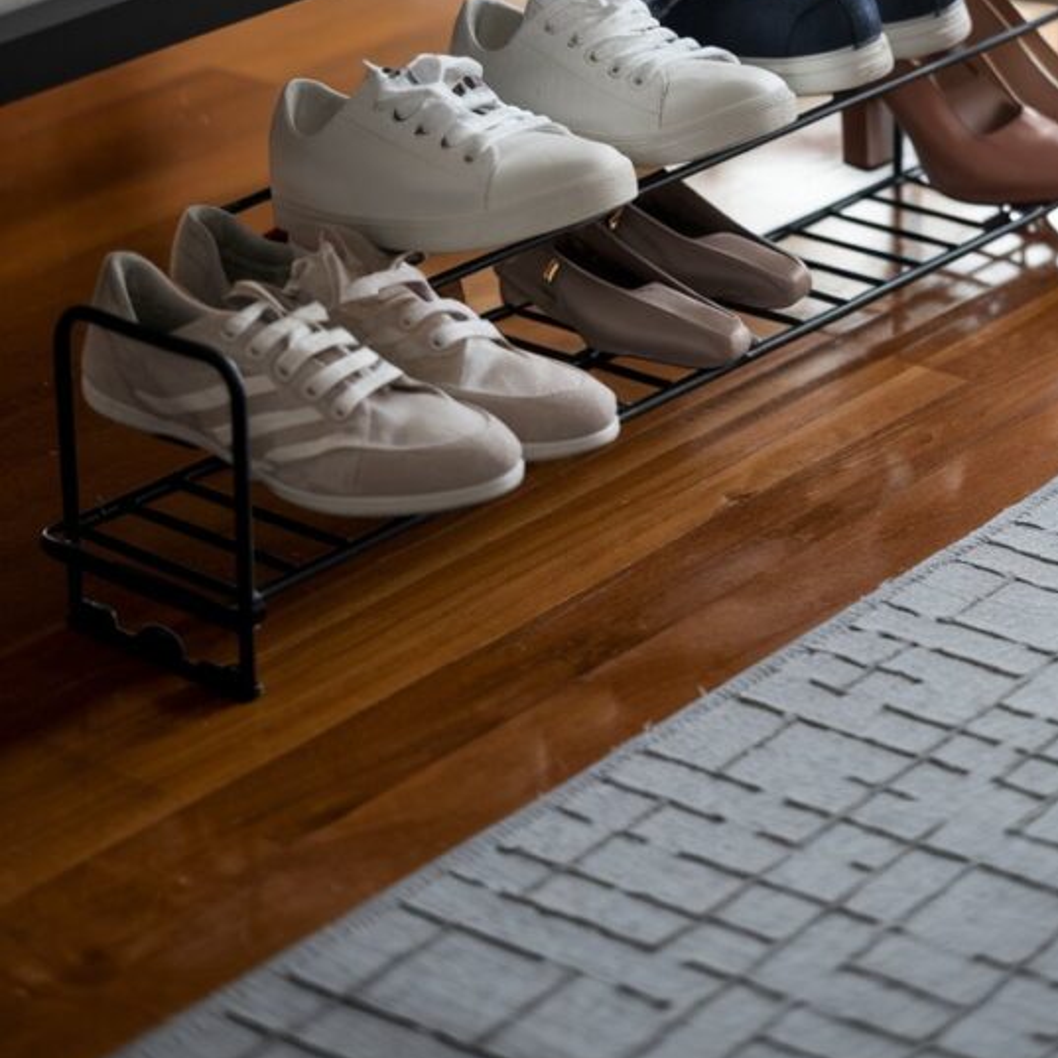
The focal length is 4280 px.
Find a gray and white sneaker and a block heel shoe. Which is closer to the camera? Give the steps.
Gray and white sneaker: pixel (406, 326), depth ~ 242.4 cm
Block heel shoe: pixel (993, 140), depth ~ 283.2 cm
Compare the depths: 242.4 < 283.2
Answer: gray and white sneaker
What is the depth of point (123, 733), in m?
2.319
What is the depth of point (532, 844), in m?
2.215
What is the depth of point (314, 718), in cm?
233.2
